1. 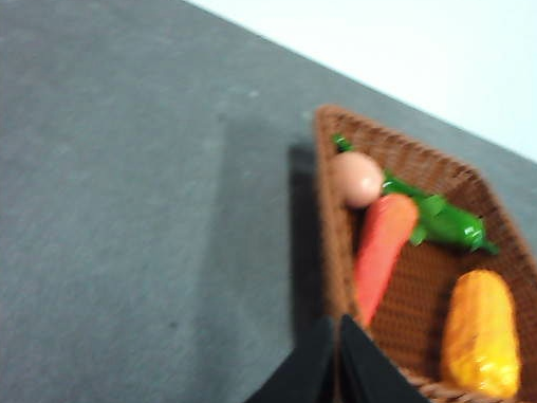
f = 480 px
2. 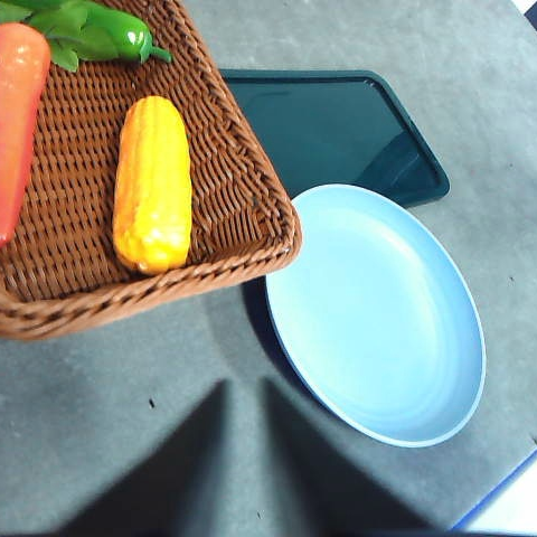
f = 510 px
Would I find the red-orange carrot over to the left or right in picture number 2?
Left
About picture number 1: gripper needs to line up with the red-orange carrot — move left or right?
Right
